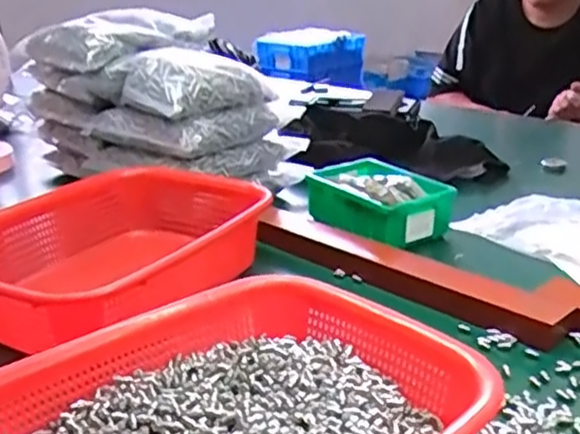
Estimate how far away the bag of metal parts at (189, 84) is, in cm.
78.8
